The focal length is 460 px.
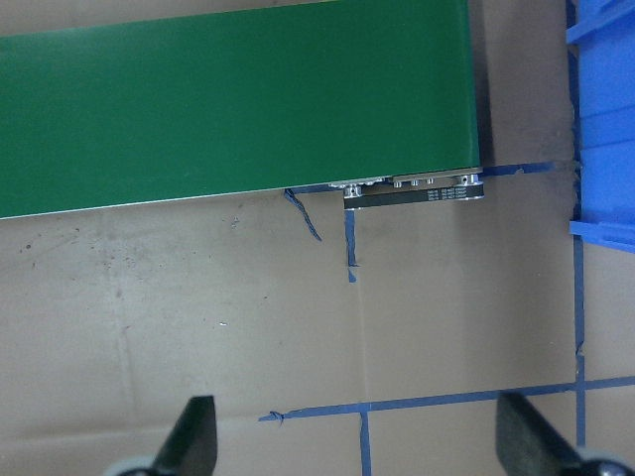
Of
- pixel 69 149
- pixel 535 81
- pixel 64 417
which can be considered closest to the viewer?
pixel 69 149

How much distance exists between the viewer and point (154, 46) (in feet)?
1.266

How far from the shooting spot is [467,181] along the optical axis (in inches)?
15.84

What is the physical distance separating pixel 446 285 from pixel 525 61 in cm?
23.8

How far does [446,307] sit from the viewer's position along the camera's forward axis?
488 millimetres

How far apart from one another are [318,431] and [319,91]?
1.155ft

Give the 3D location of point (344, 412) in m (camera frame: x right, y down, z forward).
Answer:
(0.027, 0.188, 0.499)

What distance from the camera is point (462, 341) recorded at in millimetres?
493

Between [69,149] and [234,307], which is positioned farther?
[234,307]

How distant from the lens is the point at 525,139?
469mm

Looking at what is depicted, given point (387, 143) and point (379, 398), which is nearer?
point (387, 143)

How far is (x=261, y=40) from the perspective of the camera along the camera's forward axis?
0.387m

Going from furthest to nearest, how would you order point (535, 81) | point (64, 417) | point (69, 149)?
point (64, 417)
point (535, 81)
point (69, 149)

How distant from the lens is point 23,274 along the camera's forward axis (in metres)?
0.474

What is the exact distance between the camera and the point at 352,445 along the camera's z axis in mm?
503

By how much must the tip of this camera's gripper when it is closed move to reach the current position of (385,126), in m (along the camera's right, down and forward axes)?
(0.045, -0.153, 0.236)

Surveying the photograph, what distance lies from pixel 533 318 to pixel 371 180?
9.64 inches

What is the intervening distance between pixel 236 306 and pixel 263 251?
0.065 metres

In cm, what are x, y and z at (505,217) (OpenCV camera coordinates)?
(19.3, -2.1, 47.8)

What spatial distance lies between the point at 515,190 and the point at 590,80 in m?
0.123

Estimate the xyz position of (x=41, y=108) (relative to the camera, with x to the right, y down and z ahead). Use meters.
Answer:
(-0.236, -0.110, 0.389)

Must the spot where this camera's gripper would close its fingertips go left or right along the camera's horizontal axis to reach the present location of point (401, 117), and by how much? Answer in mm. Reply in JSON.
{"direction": "right", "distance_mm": 58}

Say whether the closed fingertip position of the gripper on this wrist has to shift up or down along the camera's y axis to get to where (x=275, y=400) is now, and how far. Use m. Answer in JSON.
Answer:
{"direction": "down", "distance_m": 0.117}

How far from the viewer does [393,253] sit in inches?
18.91

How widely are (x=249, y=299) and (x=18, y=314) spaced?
0.792 ft

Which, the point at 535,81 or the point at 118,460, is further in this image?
the point at 118,460

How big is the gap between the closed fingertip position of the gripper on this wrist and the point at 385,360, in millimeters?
346
